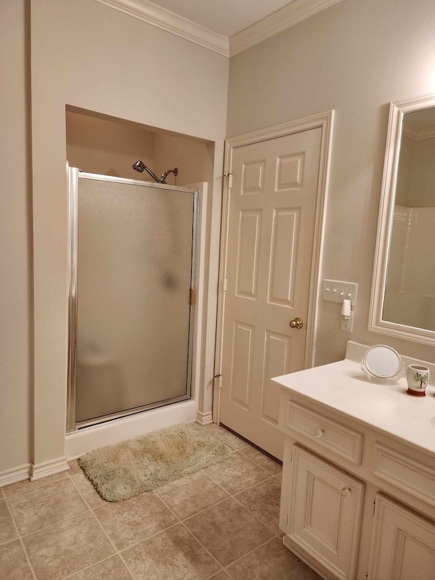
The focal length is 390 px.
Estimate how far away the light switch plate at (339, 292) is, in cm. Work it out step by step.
Opposite edges: (321, 291), (357, 295)
Real span ≈ 18.1 cm
Apparent span = √((357 − 321)² + (295 − 291)²) = 36 px
Distance = focal length × real span ÷ apparent span = 390 × 18.1 ÷ 36 = 196.1 cm
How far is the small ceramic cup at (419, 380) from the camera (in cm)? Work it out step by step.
Opposite edges: (417, 364), (417, 396)
Real span ≈ 12.1 cm
Apparent span = 396 − 364 = 32 px
Distance = focal length × real span ÷ apparent span = 390 × 12.1 ÷ 32 = 147.5 cm
